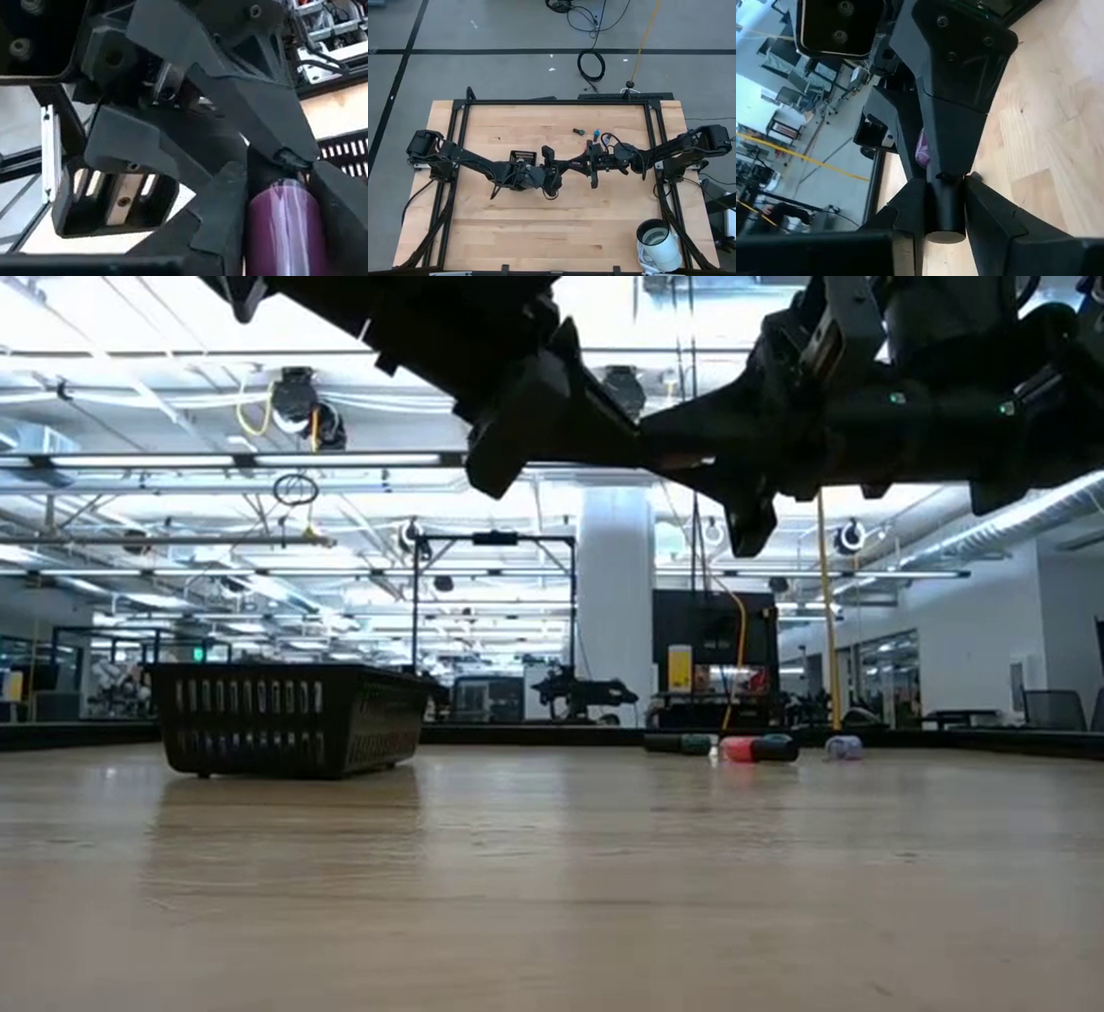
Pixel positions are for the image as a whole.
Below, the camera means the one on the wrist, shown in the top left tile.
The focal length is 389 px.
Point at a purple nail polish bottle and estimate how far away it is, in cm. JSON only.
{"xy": [286, 239], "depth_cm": 7.9}
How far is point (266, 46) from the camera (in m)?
0.145
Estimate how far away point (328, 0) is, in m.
2.123
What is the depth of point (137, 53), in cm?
15.0
